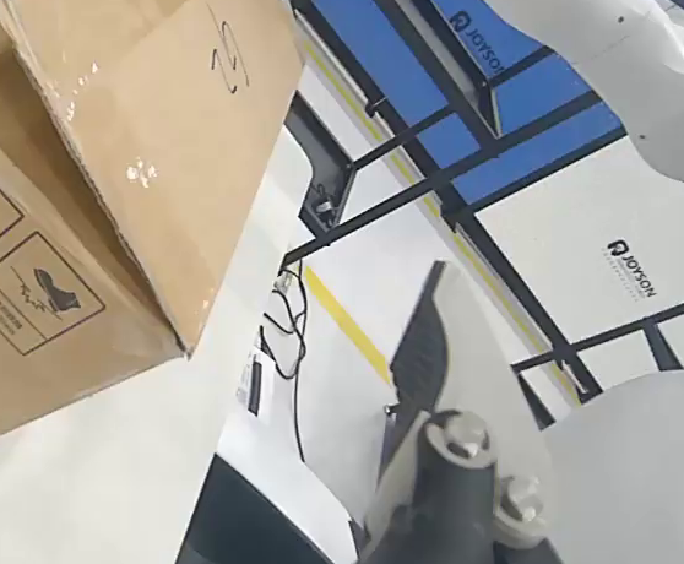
How far apart are point (364, 286) and point (446, 304) in real space, point to point?
[1] 215.2 centimeters [2] 113.3 centimeters [3] 59.6 centimeters
-> 1
the camera and point (446, 304) more than 9 centimeters apart?
[1] Yes [2] No
-> 1
How far is point (221, 377) from where the picture was taken?
[1] 11.2 centimeters [2] 43.4 centimeters [3] 5.7 centimeters [4] 22.1 centimeters
-> 2
How far into the scene is point (364, 286), counting from the camera?
[1] 227.3 centimeters [2] 162.1 centimeters
-> 1
Tell me the distance from the viewpoint to point (75, 242).
[1] 16.1 centimeters [2] 9.8 centimeters
-> 1
How much more remote from the camera is point (374, 294) than point (3, 139)?
[1] 215.1 centimeters [2] 100.9 centimeters
-> 1
how far away is point (221, 377) from point (374, 294)
[1] 289.6 centimeters [2] 447.5 centimeters [3] 187.4 centimeters
-> 3
